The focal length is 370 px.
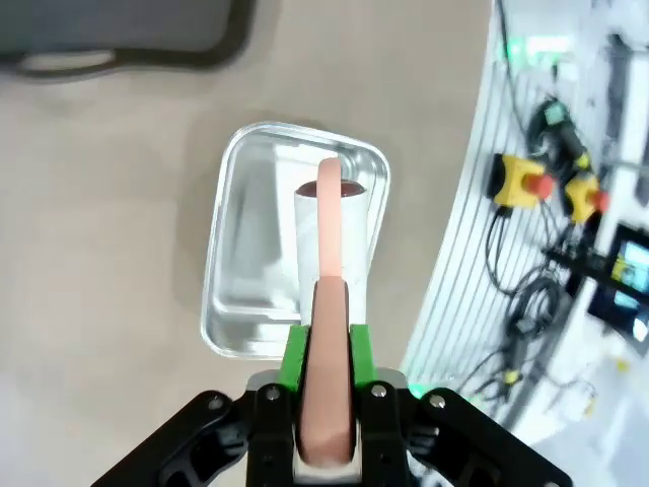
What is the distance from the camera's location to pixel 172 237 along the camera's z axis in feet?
0.97

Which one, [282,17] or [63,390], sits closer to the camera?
[282,17]

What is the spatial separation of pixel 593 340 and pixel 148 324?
1.09 m

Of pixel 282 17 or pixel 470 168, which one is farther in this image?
pixel 470 168

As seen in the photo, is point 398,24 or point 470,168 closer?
point 398,24

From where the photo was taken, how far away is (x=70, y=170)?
246 millimetres

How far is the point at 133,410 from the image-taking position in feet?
1.10

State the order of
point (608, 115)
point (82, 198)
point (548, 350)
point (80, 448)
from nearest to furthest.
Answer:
1. point (82, 198)
2. point (80, 448)
3. point (608, 115)
4. point (548, 350)

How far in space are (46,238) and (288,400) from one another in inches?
10.98

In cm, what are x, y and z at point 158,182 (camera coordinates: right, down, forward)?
(-13.4, -5.4, 27.5)

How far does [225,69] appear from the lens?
0.859ft

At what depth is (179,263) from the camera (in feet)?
0.99

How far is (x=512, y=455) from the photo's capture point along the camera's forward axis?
0.08m

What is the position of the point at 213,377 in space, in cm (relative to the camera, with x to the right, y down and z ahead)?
(-11.3, 13.2, 35.3)

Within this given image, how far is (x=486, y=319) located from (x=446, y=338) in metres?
0.10

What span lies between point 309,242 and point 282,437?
0.408 feet

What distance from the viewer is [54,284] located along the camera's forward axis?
26.8cm

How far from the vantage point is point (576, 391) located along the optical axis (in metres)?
0.90

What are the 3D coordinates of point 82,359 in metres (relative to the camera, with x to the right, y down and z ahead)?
(-0.238, 0.109, 0.298)

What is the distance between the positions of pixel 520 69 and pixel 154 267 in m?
0.62

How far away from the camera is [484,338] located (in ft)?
2.28

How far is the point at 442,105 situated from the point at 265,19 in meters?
0.19

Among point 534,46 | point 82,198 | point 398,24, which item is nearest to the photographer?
point 82,198
